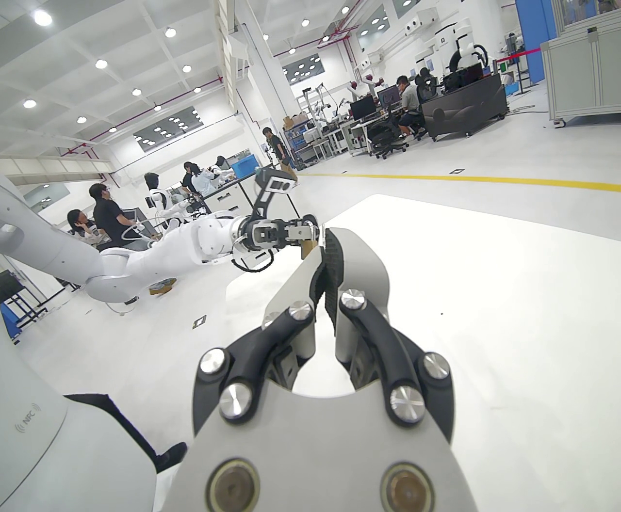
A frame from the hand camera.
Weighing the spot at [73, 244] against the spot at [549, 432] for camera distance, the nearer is the spot at [549, 432].
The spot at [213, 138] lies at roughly 666 cm from the camera.
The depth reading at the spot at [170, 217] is 315 cm.
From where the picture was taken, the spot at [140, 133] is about 631 cm away.
